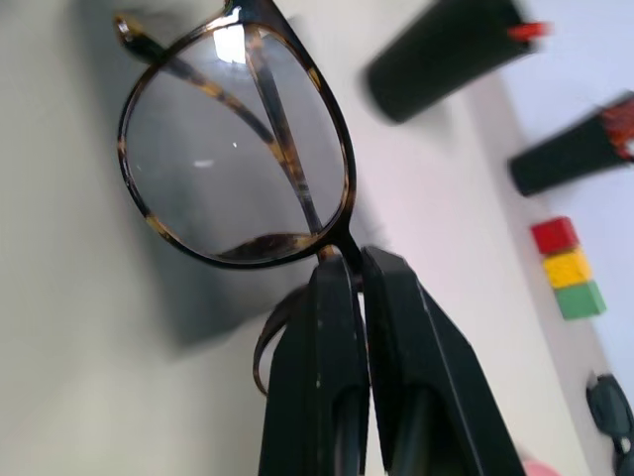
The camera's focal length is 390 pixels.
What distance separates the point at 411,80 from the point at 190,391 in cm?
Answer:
~27.5 cm
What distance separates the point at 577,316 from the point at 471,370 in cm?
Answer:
~52.4 cm
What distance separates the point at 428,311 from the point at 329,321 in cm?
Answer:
~1.8 cm
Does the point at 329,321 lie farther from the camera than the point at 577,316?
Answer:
nope
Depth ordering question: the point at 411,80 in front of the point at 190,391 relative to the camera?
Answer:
nope
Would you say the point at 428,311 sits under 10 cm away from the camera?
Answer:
yep
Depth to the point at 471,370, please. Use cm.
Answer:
~6.3 cm
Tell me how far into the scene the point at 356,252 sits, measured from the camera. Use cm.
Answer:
~10.0 cm
